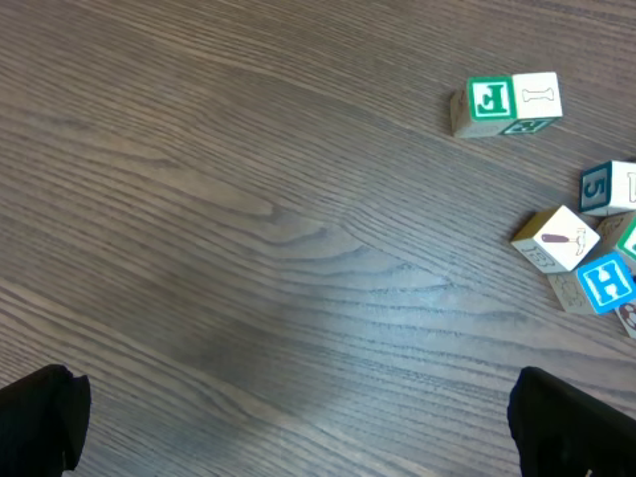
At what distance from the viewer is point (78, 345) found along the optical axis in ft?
0.906

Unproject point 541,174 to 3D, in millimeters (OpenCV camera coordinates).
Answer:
(156, -45, 315)

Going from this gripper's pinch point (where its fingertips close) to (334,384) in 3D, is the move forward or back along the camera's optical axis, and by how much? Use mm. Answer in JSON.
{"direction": "forward", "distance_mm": 191}

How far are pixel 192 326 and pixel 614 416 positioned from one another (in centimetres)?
25.0

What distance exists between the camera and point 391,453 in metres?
0.282

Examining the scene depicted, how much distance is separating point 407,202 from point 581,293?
0.120m

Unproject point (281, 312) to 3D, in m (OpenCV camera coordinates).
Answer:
(-0.025, 0.050, 0.289)

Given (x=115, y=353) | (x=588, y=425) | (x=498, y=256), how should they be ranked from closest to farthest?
(x=588, y=425)
(x=115, y=353)
(x=498, y=256)

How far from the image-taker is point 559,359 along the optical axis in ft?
0.979

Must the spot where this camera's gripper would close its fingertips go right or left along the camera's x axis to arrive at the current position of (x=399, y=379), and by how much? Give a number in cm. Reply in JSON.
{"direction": "right", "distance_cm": 6.2}

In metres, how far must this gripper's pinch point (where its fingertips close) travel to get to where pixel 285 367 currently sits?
0.197

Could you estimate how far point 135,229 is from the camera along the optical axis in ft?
0.949

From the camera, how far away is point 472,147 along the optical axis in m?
0.314

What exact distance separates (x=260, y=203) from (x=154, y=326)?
110 millimetres

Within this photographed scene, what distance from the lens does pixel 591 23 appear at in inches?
13.17

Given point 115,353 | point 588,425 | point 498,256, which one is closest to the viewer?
point 588,425

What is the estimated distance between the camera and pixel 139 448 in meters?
0.271

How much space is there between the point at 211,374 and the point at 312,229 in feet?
0.388

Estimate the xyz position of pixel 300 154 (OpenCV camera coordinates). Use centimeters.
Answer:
(-1.3, -5.9, 30.5)

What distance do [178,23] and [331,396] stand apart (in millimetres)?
289

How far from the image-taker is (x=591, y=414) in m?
0.075

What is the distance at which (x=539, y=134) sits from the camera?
0.319m

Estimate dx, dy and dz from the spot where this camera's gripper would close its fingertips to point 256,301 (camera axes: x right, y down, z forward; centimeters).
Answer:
(-3.3, 0.8, 19.4)

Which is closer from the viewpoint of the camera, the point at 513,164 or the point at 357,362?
the point at 357,362

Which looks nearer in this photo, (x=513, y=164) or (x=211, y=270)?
(x=211, y=270)

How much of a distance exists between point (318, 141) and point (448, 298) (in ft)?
0.462
